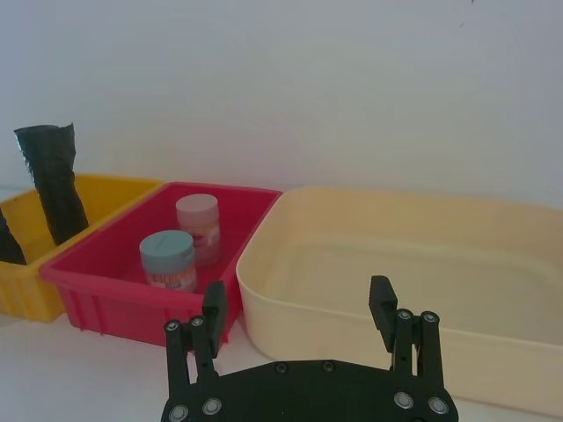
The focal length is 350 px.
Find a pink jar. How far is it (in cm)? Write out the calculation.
Pixel: (196, 210)
Edges: (195, 194), (203, 266)
Span in pixels = sqrt((203 - 195)^2 + (266 - 194)^2) = 72 px
Actual span: about 8.9 cm
Distance = focal length * actual span / span in pixels = 350 * 8.9 / 72 = 43.3 cm
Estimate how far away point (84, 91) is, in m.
0.560
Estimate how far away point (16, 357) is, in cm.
31.1
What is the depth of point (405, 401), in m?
0.102
